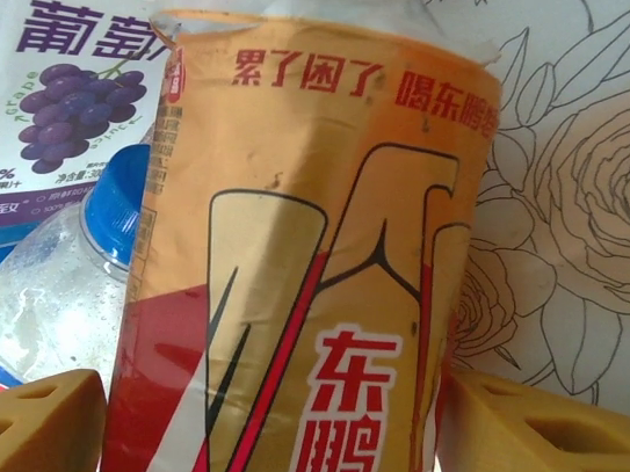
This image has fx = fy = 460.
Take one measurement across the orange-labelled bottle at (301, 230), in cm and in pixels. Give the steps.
True span ≈ 5.1 cm
Edge pixels: (143, 212), (468, 249)
Apparent span = √((468 − 143)² + (249 − 212)²) = 327 px
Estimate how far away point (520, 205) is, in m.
0.089
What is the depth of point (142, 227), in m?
0.073
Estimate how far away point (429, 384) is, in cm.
6.9
